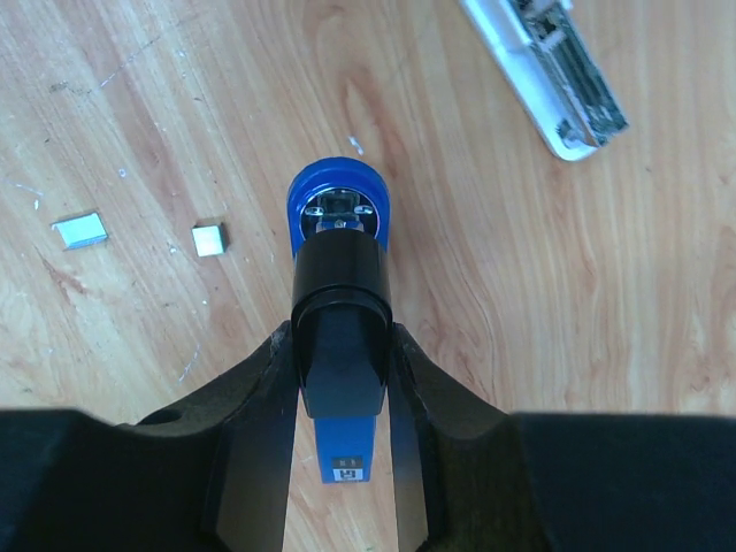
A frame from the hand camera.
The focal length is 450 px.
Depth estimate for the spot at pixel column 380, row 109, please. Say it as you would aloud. twenty centimetres
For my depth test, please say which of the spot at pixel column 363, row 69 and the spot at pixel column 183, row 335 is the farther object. the spot at pixel column 183, row 335
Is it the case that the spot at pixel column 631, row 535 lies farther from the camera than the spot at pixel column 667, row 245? no
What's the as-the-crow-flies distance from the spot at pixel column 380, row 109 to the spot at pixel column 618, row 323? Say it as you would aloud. eighteen centimetres
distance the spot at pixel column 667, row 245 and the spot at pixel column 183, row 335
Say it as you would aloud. twenty-six centimetres
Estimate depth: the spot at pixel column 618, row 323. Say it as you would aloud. twenty-six centimetres
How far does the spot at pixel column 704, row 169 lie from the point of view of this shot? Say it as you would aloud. twenty-three centimetres
